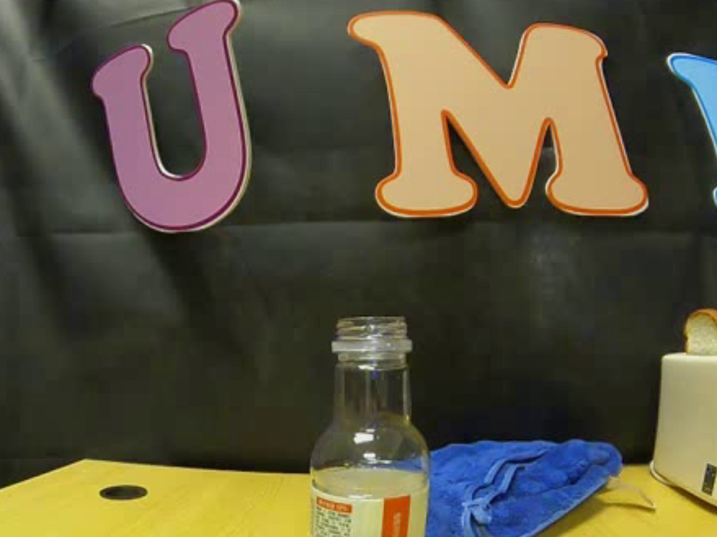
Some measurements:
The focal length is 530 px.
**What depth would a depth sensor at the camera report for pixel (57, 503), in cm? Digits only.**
42.0

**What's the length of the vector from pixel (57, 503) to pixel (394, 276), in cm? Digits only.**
47.2

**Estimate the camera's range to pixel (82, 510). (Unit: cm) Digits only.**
40.8

